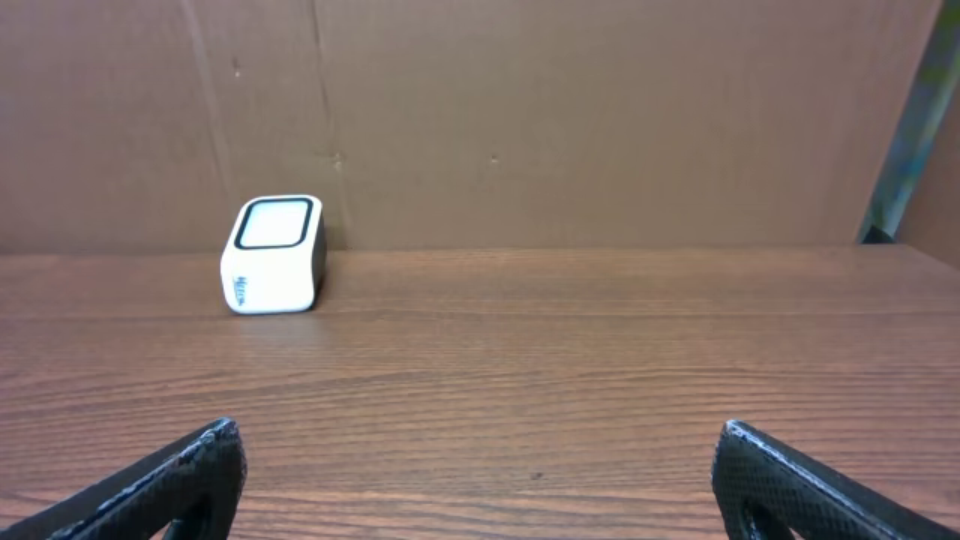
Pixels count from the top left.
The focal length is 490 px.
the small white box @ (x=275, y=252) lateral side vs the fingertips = left
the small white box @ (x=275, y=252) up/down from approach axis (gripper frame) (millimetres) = down 116
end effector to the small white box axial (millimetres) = 375
